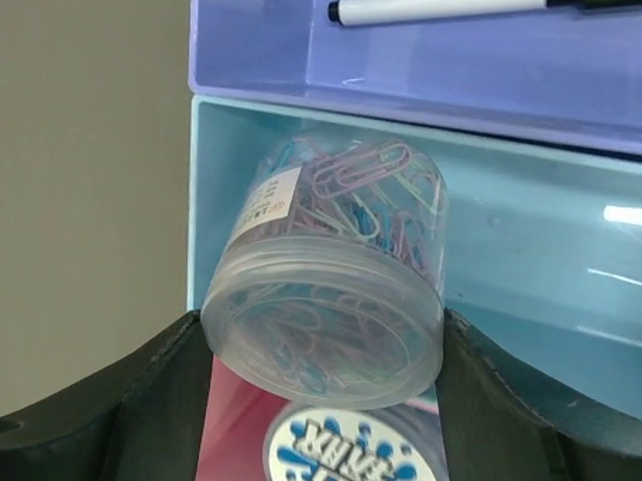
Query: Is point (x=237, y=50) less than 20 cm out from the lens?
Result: yes
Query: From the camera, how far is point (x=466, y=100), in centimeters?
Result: 18.9
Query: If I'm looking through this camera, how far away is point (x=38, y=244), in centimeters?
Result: 31.2
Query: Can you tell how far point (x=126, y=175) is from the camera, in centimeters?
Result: 27.0
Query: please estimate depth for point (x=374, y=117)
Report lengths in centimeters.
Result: 13.6
